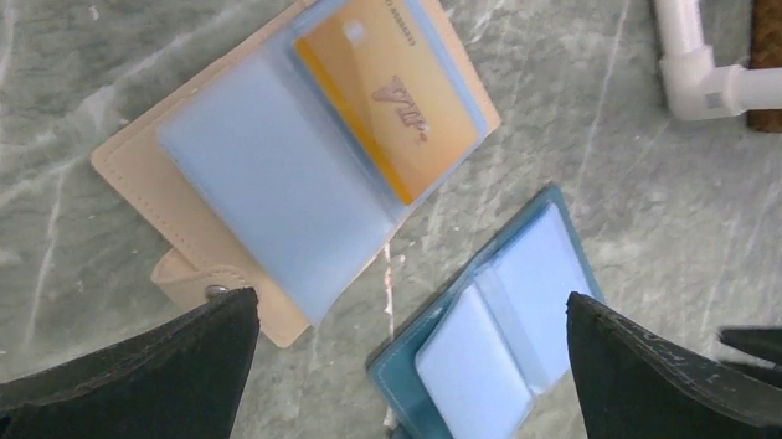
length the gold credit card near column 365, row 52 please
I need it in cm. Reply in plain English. I'd say 8.5 centimetres.
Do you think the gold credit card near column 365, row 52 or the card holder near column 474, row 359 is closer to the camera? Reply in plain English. The gold credit card sits closer.
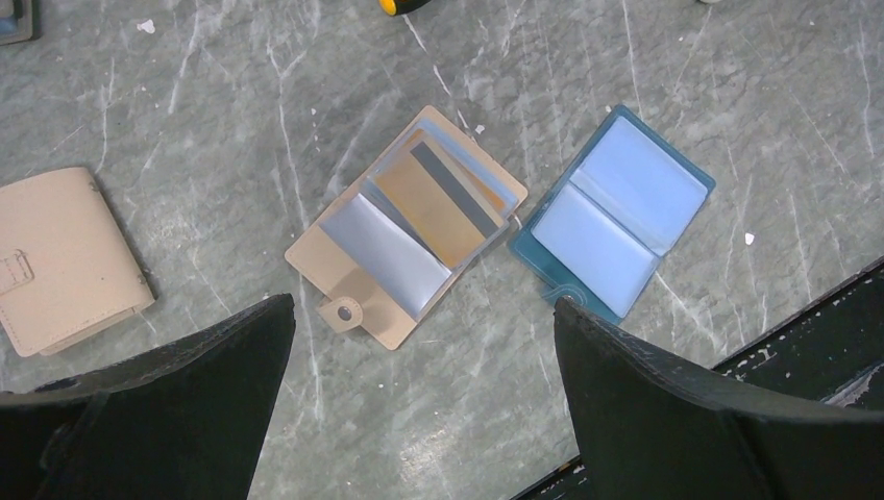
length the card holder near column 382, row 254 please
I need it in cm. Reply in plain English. I'd say 17.0 centimetres.
